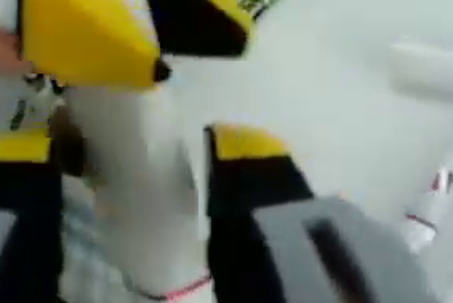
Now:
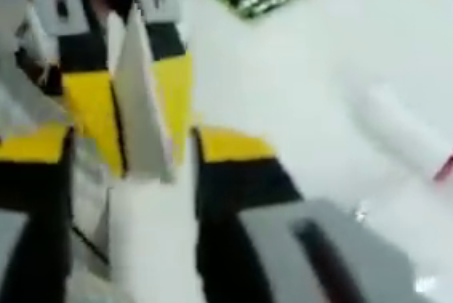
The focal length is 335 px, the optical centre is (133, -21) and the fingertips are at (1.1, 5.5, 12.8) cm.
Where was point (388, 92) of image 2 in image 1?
[411, 41]
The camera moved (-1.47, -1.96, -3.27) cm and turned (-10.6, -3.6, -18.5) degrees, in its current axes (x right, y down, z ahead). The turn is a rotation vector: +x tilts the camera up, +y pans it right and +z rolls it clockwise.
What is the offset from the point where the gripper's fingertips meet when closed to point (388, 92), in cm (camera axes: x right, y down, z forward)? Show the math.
Same point in image 1: (411, 41)
Lens distortion: too large to triangulate
Depth ≈ 23.6 cm
Right of the camera ≈ 24.1 cm
Down from the camera ≈ 10.7 cm
From the fingertips = (right, down, depth) − fingertips = (24.1, 10.7, 23.6) − (1.1, 5.5, 12.8) = (23.0, 5.2, 10.8) cm
Would the fingertips close on that exact spot? no
